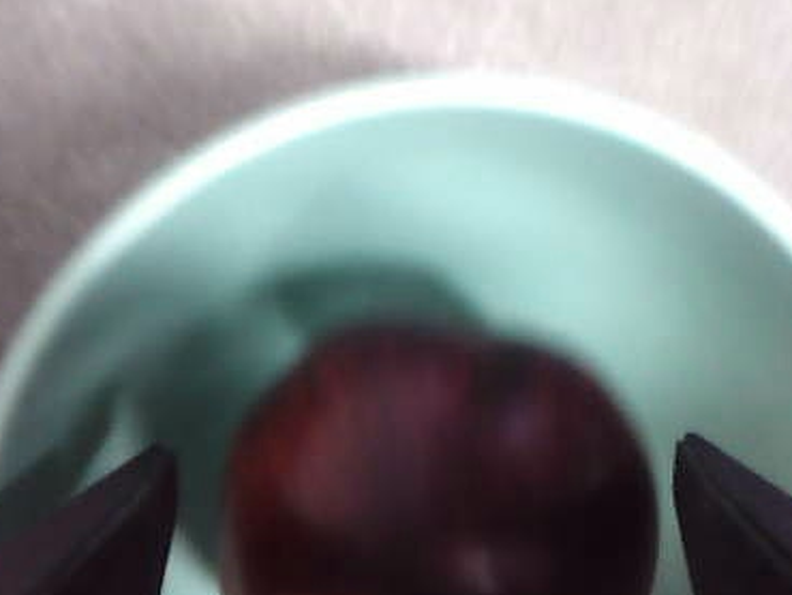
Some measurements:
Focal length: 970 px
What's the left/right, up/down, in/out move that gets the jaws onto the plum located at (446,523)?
0.001 m to the right, 0.003 m down, 0.008 m back.
